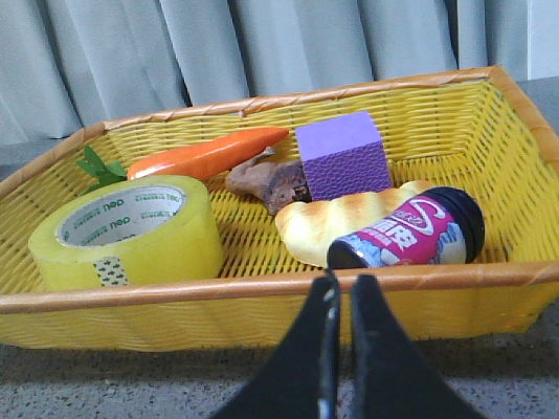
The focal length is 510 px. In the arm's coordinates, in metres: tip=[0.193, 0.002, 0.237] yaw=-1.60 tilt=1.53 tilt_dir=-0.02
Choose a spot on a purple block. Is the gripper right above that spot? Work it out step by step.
Purple block: pixel (339, 153)
Going straight down, the gripper lands: below the image
Error right in the image ~ -0.007 m
Error up in the image ~ 0.238 m
Image right, in the arm's axes = (cos(yaw), sin(yaw)) = (cos(-1.60), sin(-1.60)) = (-0.029, -1.000)
Image up, in the arm's axes = (-sin(yaw), cos(yaw)) = (1.000, -0.029)
Move = error right * image right + error up * image up = -0.007 * (-0.029, -1.000) + 0.238 * (1.000, -0.029) = (0.238, 0.000) m
Goal = tip + move = (0.193, 0.002) + (0.238, 0.000) = (0.431, 0.002) m
Length of the move = sqrt(0.238**2 + 0.000**2) = 0.238 m
Lined up (within 0.02 m)? 0.238 >= 0.02, so no
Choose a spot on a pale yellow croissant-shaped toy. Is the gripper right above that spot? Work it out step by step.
Pale yellow croissant-shaped toy: pixel (335, 221)
Going straight down, the gripper lands: below the image
Error right in the image ~ -0.015 m
Error up in the image ~ 0.182 m
Image right, in the arm's axes = (cos(yaw), sin(yaw)) = (cos(-1.60), sin(-1.60)) = (-0.029, -1.000)
Image up, in the arm's axes = (-sin(yaw), cos(yaw)) = (1.000, -0.029)
Move = error right * image right + error up * image up = -0.015 * (-0.029, -1.000) + 0.182 * (1.000, -0.029) = (0.182, 0.010) m
Goal = tip + move = (0.193, 0.002) + (0.182, 0.010) = (0.375, 0.012) m
Length of the move = sqrt(0.182**2 + 0.010**2) = 0.182 m
Lined up (within 0.02 m)? 0.182 >= 0.02, so no
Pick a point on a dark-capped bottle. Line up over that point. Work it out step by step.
Dark-capped bottle: pixel (410, 230)
Going straight down, the gripper lands: below the image
Error right in the image ~ 0.027 m
Error up in the image ~ 0.139 m
Image right, in the arm's axes = (cos(yaw), sin(yaw)) = (cos(-1.60), sin(-1.60)) = (-0.029, -1.000)
Image up, in the arm's axes = (-sin(yaw), cos(yaw)) = (1.000, -0.029)
Move = error right * image right + error up * image up = 0.027 * (-0.029, -1.000) + 0.139 * (1.000, -0.029) = (0.138, -0.031) m
Goal = tip + move = (0.193, 0.002) + (0.138, -0.031) = (0.331, -0.029) m
Length of the move = sqrt(0.138**2 + (-0.031)**2) = 0.141 m
Lined up to begin with (within 0.02 m)? 0.141 >= 0.02, so no
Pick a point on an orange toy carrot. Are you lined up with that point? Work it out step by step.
Orange toy carrot: pixel (204, 152)
Going straight down, the gripper lands: below the image
Error right in the image ~ -0.128 m
Error up in the image ~ 0.324 m
Image right, in the arm's axes = (cos(yaw), sin(yaw)) = (cos(-1.60), sin(-1.60)) = (-0.029, -1.000)
Image up, in the arm's axes = (-sin(yaw), cos(yaw)) = (1.000, -0.029)
Move = error right * image right + error up * image up = -0.128 * (-0.029, -1.000) + 0.324 * (1.000, -0.029) = (0.328, 0.119) m
Goal = tip + move = (0.193, 0.002) + (0.328, 0.119) = (0.521, 0.121) m
Length of the move = sqrt(0.328**2 + 0.119**2) = 0.349 m
Lined up (within 0.02 m)? 0.349 >= 0.02, so no
